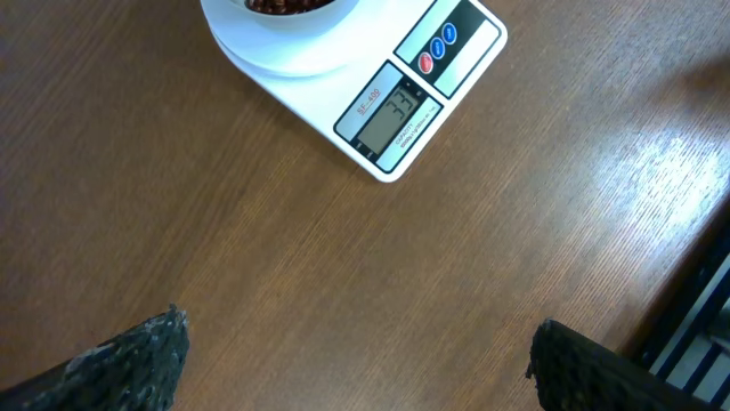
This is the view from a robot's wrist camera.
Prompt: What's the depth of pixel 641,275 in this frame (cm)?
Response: Its depth is about 28.6 cm.

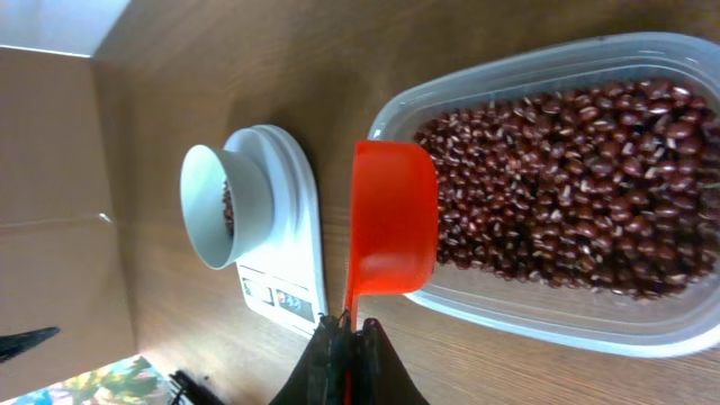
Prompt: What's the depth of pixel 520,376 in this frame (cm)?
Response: Its depth is about 24.2 cm.

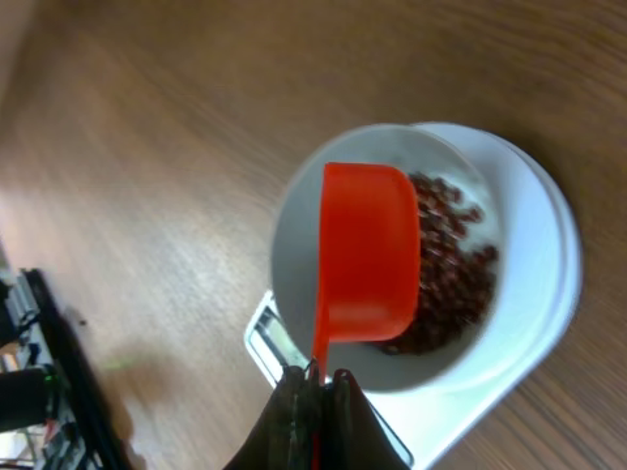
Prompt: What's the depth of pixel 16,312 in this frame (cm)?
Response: Its depth is about 58.3 cm.

